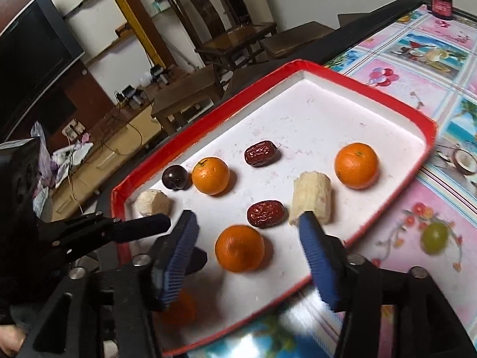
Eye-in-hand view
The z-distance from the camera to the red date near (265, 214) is 0.18 metres.
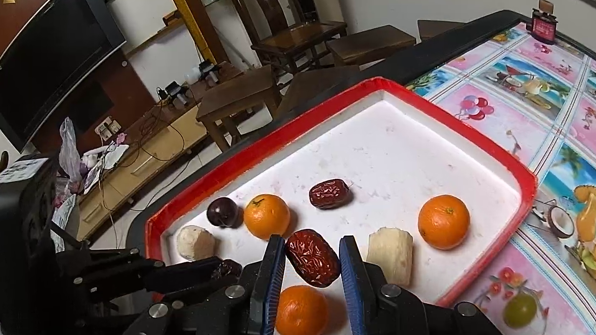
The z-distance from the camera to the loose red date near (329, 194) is 0.20 metres.
